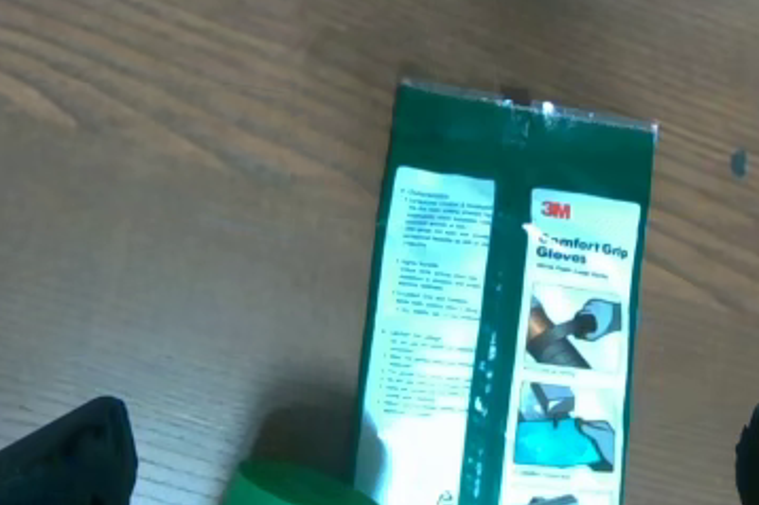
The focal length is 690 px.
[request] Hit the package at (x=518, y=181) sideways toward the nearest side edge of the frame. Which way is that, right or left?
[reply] Right.
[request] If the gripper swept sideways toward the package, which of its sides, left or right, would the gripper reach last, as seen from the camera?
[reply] Right.
